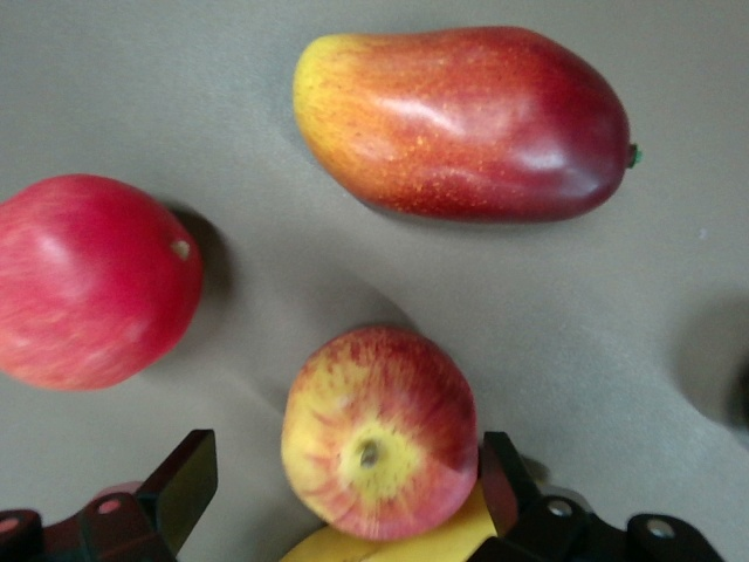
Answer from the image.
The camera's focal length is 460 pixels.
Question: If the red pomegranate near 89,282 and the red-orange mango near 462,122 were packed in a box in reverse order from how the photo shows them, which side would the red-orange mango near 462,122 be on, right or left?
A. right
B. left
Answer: B

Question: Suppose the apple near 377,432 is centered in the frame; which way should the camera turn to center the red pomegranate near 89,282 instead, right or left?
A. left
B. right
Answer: A

